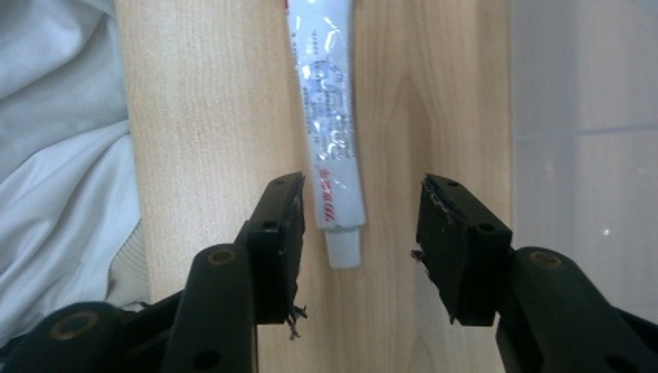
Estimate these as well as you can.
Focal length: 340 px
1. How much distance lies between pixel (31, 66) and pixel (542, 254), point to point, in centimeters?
Approx. 24.6 centimeters
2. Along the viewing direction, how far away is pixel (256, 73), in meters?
Approx. 0.151 meters
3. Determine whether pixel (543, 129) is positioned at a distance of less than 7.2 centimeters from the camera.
No
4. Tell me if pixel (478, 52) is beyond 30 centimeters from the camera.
No
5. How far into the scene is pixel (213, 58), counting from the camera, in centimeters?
Approx. 14.9 centimeters
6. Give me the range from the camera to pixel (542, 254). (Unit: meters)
Approx. 0.072 meters
